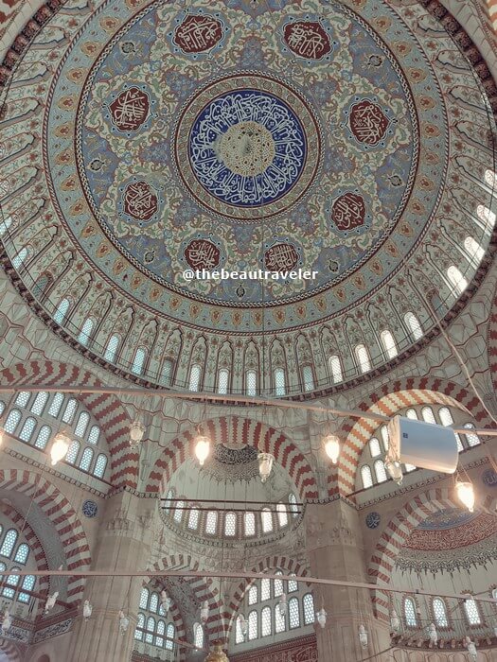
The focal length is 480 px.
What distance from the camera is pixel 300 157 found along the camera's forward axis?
16.3m

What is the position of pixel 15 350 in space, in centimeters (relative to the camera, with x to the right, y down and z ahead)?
(-666, 56, 1382)

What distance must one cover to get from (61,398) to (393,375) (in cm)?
1068

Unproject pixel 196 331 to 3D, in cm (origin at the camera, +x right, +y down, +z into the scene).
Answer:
(-190, 2, 1764)

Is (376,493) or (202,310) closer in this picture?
(376,493)

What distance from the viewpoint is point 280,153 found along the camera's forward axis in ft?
53.9

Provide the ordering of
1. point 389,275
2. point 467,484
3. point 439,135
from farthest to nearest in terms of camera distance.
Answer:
point 389,275
point 439,135
point 467,484

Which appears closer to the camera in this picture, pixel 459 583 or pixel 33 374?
pixel 33 374

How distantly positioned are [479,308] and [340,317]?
186 inches

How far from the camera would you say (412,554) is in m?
18.2

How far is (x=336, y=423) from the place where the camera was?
52.7ft

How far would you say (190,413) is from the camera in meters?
16.6

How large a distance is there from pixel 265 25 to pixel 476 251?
8.96 meters

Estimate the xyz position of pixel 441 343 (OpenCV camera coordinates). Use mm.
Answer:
(5862, 388, 14664)

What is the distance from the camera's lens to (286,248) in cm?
1758

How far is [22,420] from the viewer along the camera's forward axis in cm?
1415

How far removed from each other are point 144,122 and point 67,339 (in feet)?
23.9

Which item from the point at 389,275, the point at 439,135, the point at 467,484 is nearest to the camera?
the point at 467,484

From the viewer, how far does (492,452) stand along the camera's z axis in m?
12.3

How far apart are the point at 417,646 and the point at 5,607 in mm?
13033

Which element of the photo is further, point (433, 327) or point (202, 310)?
point (202, 310)

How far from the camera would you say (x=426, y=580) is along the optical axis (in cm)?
1773

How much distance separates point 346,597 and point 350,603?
19 centimetres
